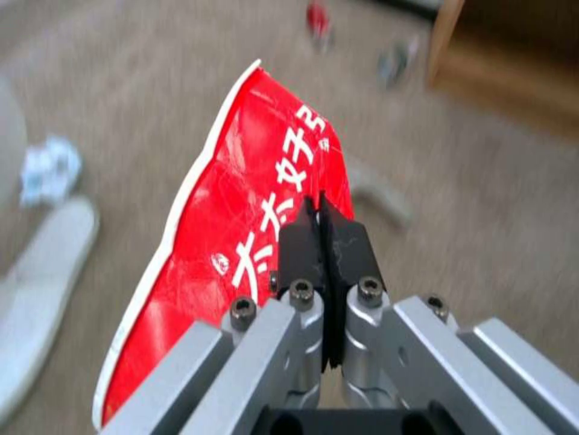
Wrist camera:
[request] Compared with pixel (73, 67), is pixel (51, 312) closer to the camera?
[reply] yes
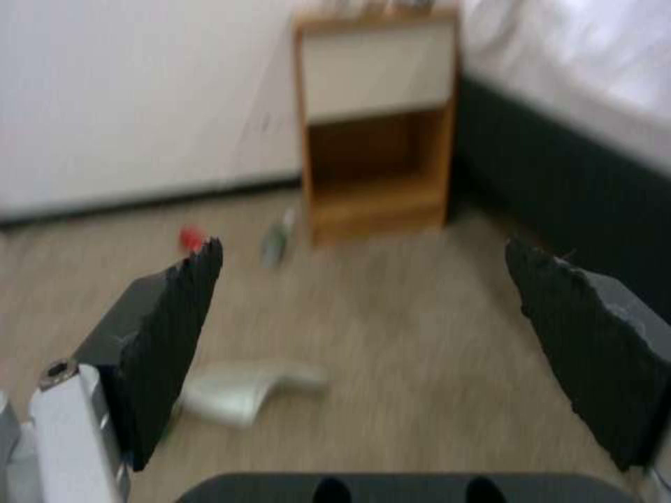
[request] Compared with pixel (336, 101), is pixel (268, 209) closer to the camera?
[reply] no
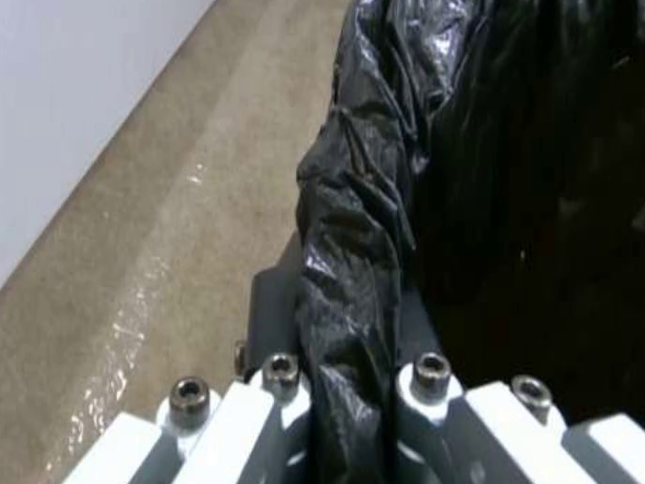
[request] Compared with pixel (353, 476), is pixel (162, 157) closer to the camera?
[reply] no
